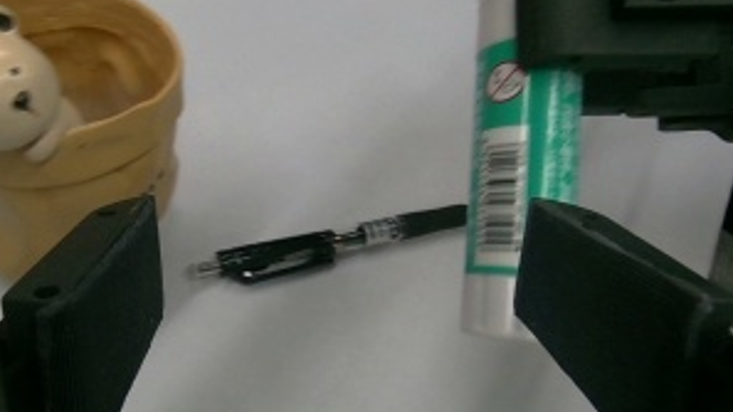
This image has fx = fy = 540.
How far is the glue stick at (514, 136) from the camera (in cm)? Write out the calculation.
Physical size ≈ 2.3 cm
Edges: (475, 134), (576, 140)
Size in pixels = √((576 − 475)² + (140 − 134)²) = 101 px
Depth = focal length × physical size / size in pixels = 540 × 2.3 / 101 = 12.3 cm
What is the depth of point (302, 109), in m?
0.284
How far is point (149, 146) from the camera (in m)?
0.170
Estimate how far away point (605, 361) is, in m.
0.082
